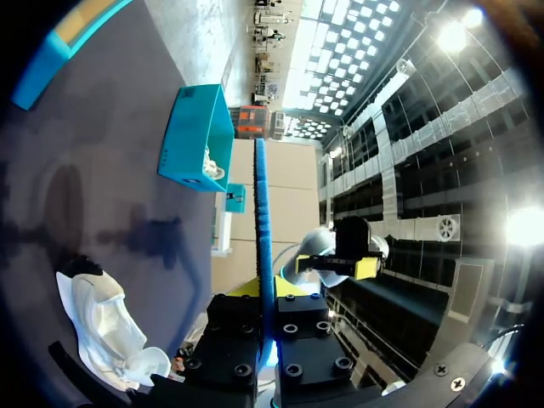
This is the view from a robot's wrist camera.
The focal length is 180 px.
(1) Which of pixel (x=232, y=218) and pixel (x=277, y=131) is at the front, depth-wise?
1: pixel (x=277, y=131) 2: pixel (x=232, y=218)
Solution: 2
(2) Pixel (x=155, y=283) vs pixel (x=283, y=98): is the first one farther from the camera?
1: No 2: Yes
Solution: 1
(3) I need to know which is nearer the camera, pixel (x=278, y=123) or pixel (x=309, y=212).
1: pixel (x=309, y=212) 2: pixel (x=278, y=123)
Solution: 1
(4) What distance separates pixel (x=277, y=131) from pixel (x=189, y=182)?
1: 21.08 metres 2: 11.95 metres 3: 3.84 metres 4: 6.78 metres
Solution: 3
